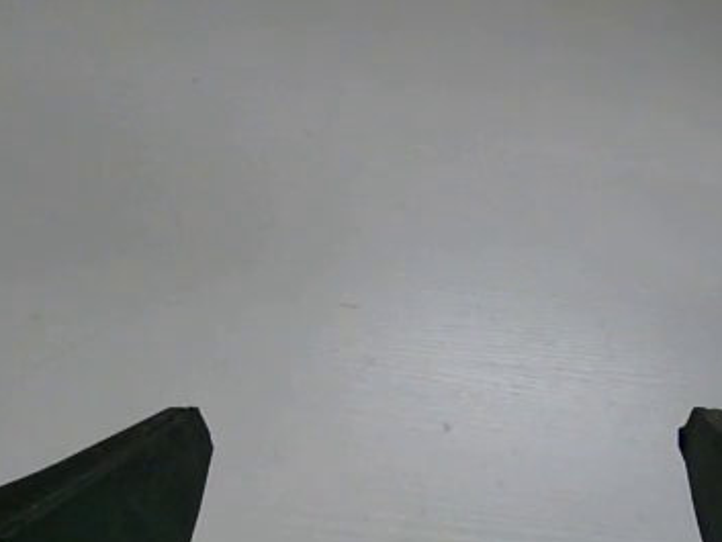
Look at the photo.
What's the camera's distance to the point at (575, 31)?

49.7 cm

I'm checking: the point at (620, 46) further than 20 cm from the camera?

Yes

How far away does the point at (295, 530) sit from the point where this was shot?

39.3 cm

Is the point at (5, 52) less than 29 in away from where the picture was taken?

Yes

